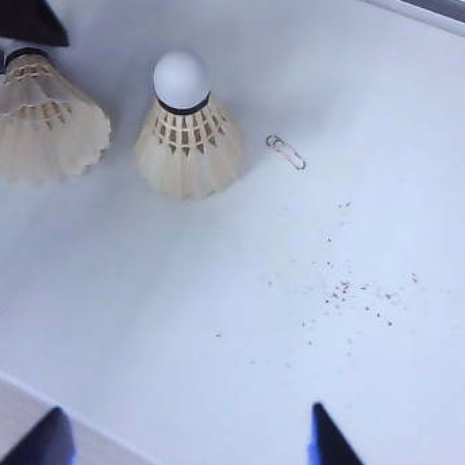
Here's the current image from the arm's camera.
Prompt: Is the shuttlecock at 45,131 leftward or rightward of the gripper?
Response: Left, no doubt.

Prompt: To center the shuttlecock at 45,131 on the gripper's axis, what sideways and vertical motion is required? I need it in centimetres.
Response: Shift 10.9 centimetres left and 7.5 centimetres down.

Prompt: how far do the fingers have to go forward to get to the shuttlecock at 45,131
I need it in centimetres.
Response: Approximately 23.4 centimetres.

